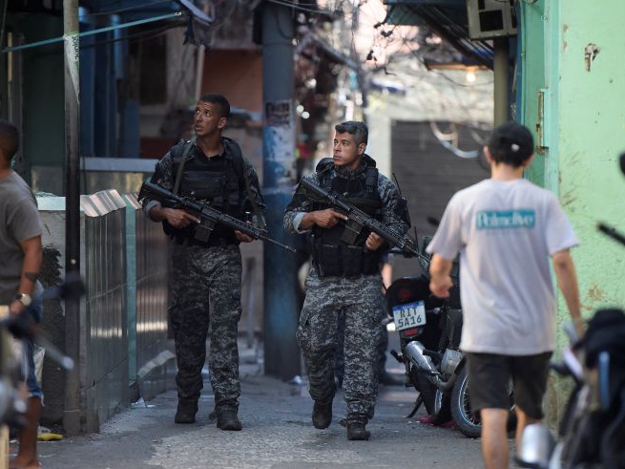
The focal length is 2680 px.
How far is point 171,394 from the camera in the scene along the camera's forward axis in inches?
876

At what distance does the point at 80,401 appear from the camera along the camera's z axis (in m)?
15.7

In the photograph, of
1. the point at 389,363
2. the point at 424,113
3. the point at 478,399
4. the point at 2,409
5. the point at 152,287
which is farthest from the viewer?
the point at 424,113

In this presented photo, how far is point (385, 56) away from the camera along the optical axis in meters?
28.1

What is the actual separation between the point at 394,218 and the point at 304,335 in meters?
0.93

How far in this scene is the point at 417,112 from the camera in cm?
6865

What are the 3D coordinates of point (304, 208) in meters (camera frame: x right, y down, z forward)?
(-0.05, -0.16, 16.94)

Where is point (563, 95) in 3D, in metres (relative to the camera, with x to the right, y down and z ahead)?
(1.41, -0.78, 15.10)

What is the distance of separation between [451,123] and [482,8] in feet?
148

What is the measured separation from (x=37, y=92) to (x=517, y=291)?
691 inches

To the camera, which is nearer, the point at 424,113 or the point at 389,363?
the point at 389,363

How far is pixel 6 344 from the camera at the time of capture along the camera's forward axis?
952cm

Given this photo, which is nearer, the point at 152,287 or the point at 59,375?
the point at 59,375

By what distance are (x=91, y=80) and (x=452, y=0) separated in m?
11.0

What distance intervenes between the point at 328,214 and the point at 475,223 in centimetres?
485

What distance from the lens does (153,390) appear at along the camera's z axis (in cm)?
2110

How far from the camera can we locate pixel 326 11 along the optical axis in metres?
24.3

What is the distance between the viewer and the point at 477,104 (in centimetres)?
6453

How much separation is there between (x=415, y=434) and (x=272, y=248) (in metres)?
8.50

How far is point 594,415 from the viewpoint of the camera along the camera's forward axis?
9.28 m

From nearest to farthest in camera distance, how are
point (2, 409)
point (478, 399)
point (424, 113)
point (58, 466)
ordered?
point (2, 409), point (478, 399), point (58, 466), point (424, 113)

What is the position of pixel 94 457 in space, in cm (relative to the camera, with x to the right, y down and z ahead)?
(-120, 123, 1476)

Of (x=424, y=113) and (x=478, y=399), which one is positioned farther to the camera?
(x=424, y=113)
